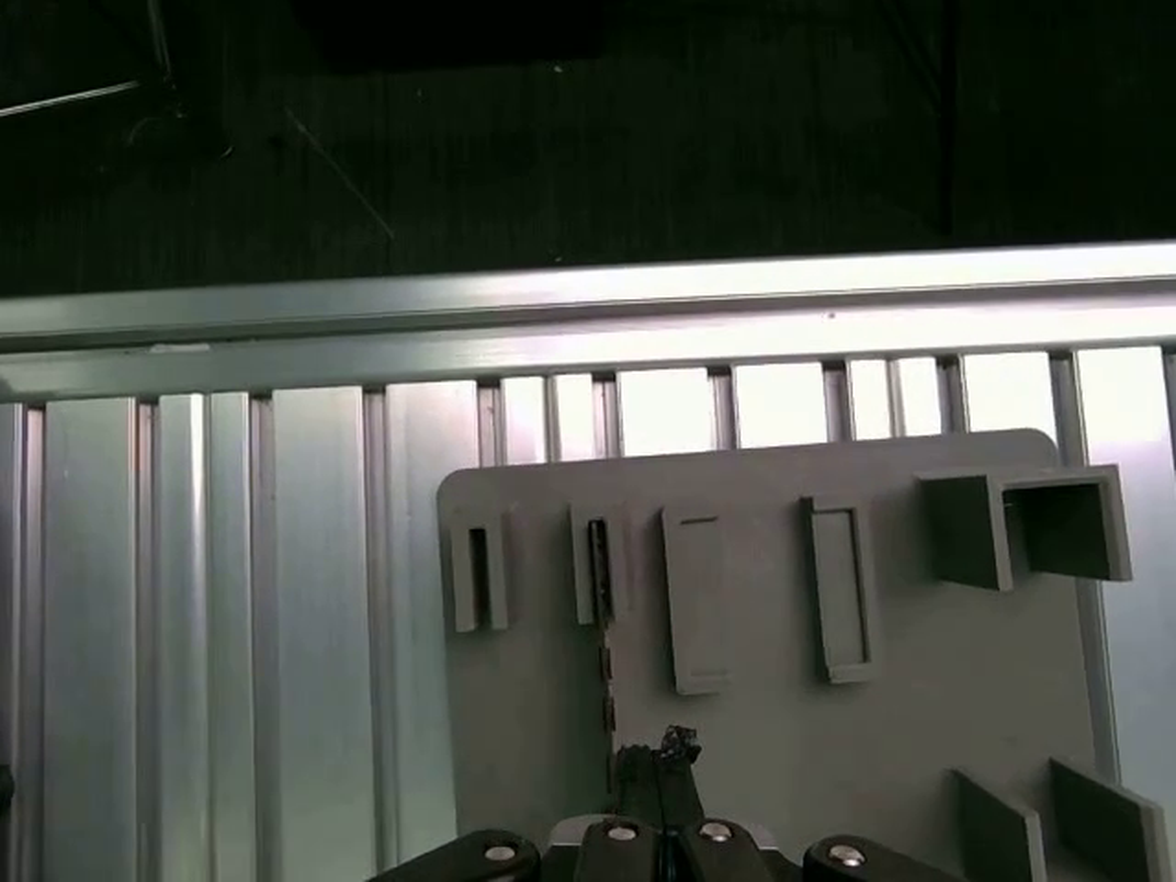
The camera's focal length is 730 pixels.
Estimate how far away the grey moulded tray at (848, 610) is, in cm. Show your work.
True size ≈ 20.9 cm
Opposite edges: (451, 700), (1084, 655)
Size in the image = √((1084 − 451)² + (700 − 655)²) = 635 px
Distance from the camera = focal length × true size ÷ size in the image = 730 × 20.9 ÷ 635 = 24.0 cm
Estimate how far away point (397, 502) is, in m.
0.25
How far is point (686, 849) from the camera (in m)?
0.11
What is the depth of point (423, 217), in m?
1.06
